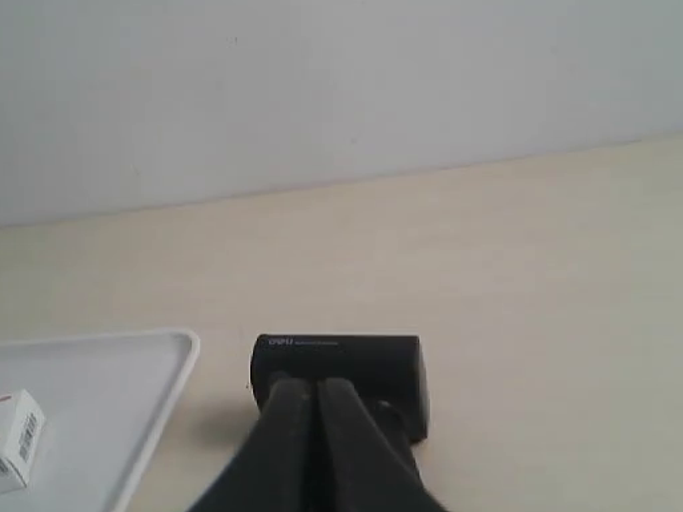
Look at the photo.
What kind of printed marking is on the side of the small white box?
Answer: Barcode
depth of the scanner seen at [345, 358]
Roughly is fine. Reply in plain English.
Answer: Maybe 0.35 m.
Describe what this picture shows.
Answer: A black device sits on a light tan table in front of a dark gripper, with a pale tray holding a small white box to the left and a plain pale wall behind.
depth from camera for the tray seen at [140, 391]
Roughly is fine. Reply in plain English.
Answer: I'd say 0.47 m.
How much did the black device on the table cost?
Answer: Can't tell from the photo
